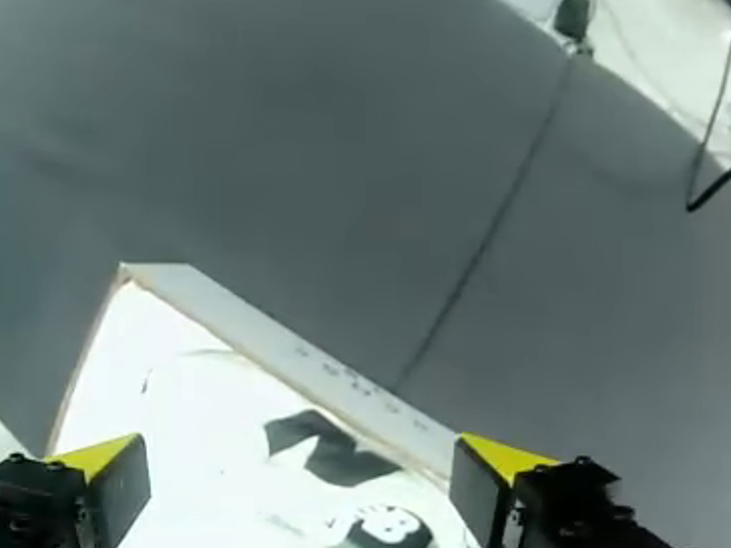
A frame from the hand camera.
Find the depth of the shoe near (394, 534). I need it in inches.
9.6 inches

Report the depth value at the surface at (470, 516). I need it in inches.
3.8 inches

Do you think the surface at (199, 205) or the surface at (155, 314) is closer to the camera?
The surface at (155, 314)

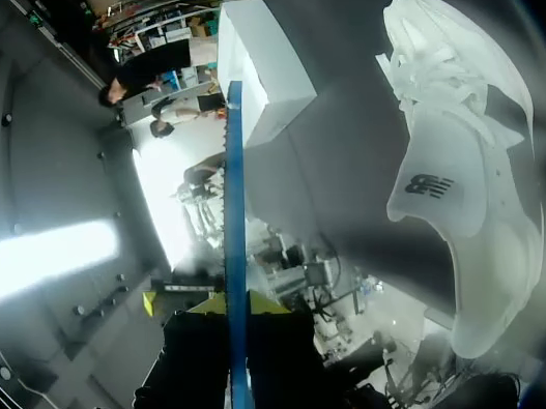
Find the depth of the surface at (118, 355). I need it in inches.
67.8 inches

Report the depth value at the white shoebox near (265, 63). I need it in inches.
13.6 inches

Do you think the surface at (197, 68) or the surface at (278, 226) is closer to the camera?
The surface at (278, 226)

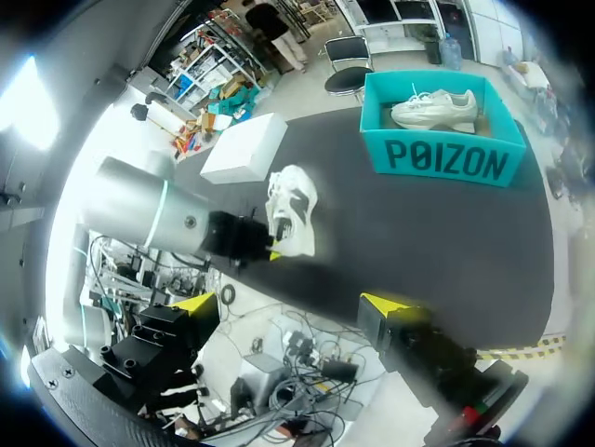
Find the depth of the shoe near (293, 209). I need it in inches.
18.4 inches

Report the depth value at the surface at (261, 167). I need it in inches.
27.7 inches

Do you think the surface at (427, 223) or the surface at (218, 281) is closer to the camera?
The surface at (427, 223)

